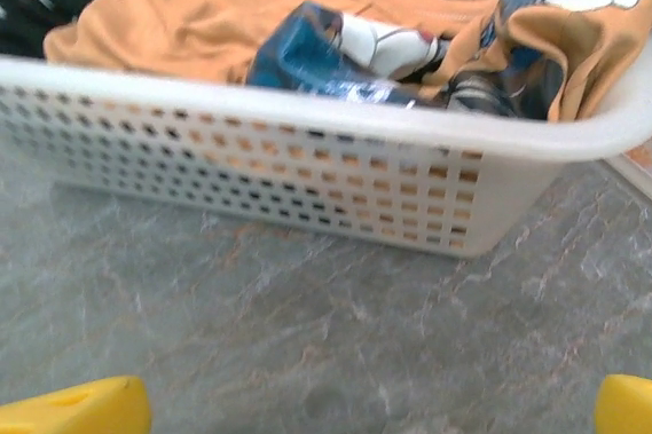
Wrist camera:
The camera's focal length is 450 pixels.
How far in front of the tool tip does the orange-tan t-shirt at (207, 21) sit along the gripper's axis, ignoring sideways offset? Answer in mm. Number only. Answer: 155
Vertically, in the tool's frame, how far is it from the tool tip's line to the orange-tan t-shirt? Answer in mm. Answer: up 69
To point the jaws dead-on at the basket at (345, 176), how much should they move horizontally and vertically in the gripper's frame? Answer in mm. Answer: left 10 and up 15
